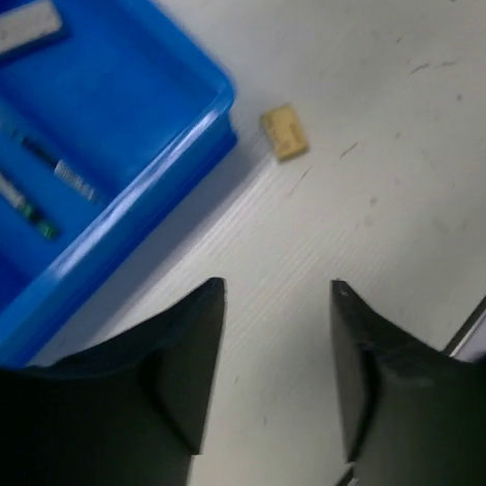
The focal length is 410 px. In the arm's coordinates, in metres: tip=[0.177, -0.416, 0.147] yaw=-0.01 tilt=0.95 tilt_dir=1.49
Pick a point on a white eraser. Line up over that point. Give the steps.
White eraser: pixel (28, 24)
Going straight down, the gripper lands at: (265, 279)
Error right in the image: about -0.156 m
Error up in the image: about 0.166 m
Image right, in the arm's axes = (cos(yaw), sin(yaw)) = (cos(-0.01), sin(-0.01)) = (1.000, -0.010)
Image up, in the arm's axes = (-sin(yaw), cos(yaw)) = (0.010, 1.000)
Move = error right * image right + error up * image up = -0.156 * (1.000, -0.010) + 0.166 * (0.010, 1.000) = (-0.154, 0.168) m
Target = tip + move = (0.177, -0.416) + (-0.154, 0.168) = (0.023, -0.248) m
Distance to move = sqrt((-0.154)^2 + 0.168^2) = 0.228 m
Already lined up (within 0.02 m)? 0.228 >= 0.02, so no
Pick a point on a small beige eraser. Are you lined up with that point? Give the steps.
Small beige eraser: pixel (281, 124)
Going straight down, the gripper lands at: (265, 279)
Error right in the image: about 0.010 m
Error up in the image: about 0.105 m
Image right, in the arm's axes = (cos(yaw), sin(yaw)) = (cos(-0.01), sin(-0.01)) = (1.000, -0.010)
Image up, in the arm's axes = (-sin(yaw), cos(yaw)) = (0.010, 1.000)
Move = error right * image right + error up * image up = 0.010 * (1.000, -0.010) + 0.105 * (0.010, 1.000) = (0.011, 0.105) m
Target = tip + move = (0.177, -0.416) + (0.011, 0.105) = (0.188, -0.311) m
Distance to move = sqrt(0.011^2 + 0.105^2) = 0.106 m
Lined up (within 0.02 m)? 0.106 >= 0.02, so no
